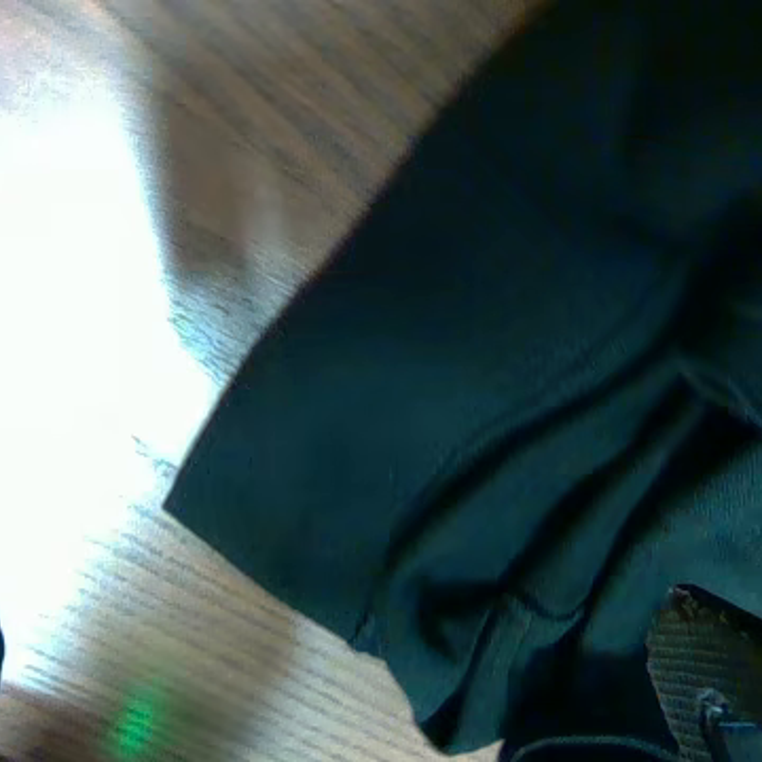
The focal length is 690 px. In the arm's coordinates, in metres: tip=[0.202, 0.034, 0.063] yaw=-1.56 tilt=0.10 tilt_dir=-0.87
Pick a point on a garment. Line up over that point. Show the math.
Garment: pixel (614, 384)
Going straight down, the gripper lands at: (300, 413)
Error right in the picture ~ 0.069 m
Error up in the picture ~ 0.009 m
Picture right, in the arm's axes = (cos(yaw), sin(yaw)) = (cos(-1.56), sin(-1.56)) = (0.011, -1.000)
Picture up, in the arm's axes = (-sin(yaw), cos(yaw)) = (1.000, 0.011)
Move = error right * picture right + error up * picture up = 0.069 * (0.011, -1.000) + 0.009 * (1.000, 0.011) = (0.010, -0.069) m
New position = tip + move = (0.202, 0.034) + (0.010, -0.069) = (0.212, -0.035) m
Distance to move = sqrt(0.010**2 + (-0.069)**2) = 0.070 m
Lined up before the move (within 0.02 m)? 0.070 >= 0.02, so no
